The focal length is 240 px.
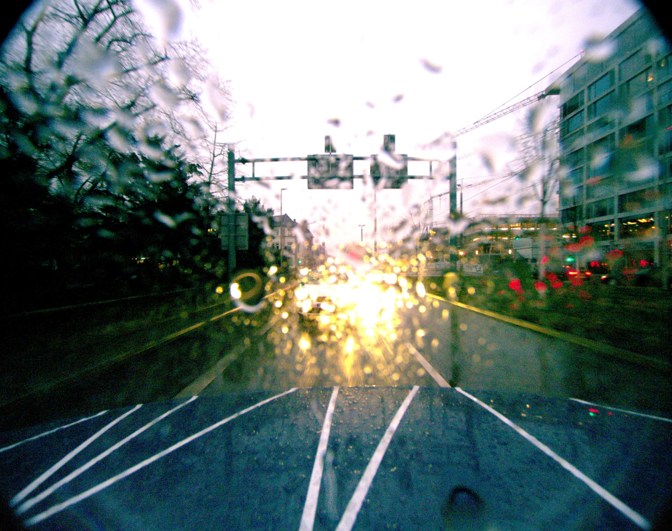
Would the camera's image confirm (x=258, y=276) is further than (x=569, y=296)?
Yes

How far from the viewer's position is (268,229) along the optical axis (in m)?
19.1

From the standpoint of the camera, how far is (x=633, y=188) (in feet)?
104

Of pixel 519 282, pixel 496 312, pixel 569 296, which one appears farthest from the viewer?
pixel 519 282

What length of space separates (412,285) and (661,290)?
12.7 meters

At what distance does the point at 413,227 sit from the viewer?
17.1 meters

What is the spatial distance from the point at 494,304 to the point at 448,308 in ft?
6.54

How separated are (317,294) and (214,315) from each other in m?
4.58

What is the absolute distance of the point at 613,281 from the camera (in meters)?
16.2

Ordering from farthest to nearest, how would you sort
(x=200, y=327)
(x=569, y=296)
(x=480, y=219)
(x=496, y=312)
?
(x=480, y=219), (x=569, y=296), (x=496, y=312), (x=200, y=327)

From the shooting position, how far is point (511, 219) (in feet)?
238

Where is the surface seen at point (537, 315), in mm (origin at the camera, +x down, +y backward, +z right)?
(1317, -6619, 5609)

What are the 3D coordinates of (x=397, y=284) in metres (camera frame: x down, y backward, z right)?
(1.21, -17.86, 4.55)

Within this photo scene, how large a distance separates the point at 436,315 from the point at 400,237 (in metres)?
19.9

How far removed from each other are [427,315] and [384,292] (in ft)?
32.2

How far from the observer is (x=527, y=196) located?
24.5ft

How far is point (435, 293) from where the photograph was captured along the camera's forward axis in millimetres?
12069

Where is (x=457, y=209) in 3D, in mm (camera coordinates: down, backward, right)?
(-2861, -11507, 5850)

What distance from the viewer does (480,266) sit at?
55.3m

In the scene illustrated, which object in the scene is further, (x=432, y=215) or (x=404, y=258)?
(x=404, y=258)

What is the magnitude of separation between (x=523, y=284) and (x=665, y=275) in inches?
237

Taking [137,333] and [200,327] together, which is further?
[200,327]

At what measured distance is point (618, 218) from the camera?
3343 cm
